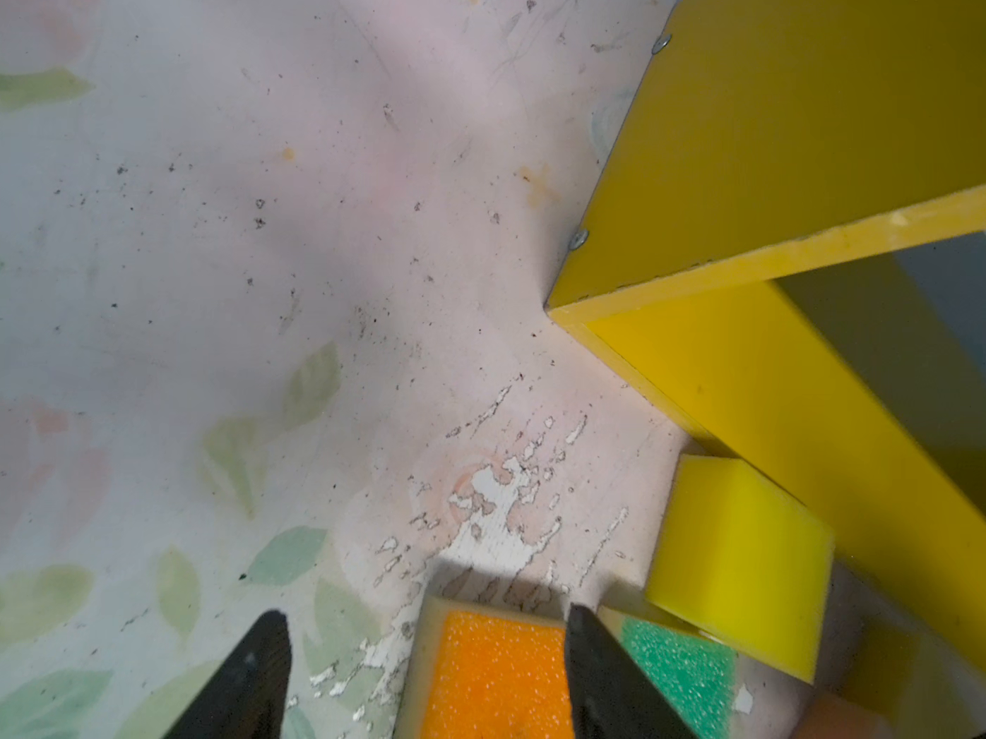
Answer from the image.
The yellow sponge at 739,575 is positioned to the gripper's right.
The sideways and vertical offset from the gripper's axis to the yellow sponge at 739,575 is 134 millimeters right and 78 millimeters down.
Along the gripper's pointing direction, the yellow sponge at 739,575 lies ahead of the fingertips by 76 millimeters.
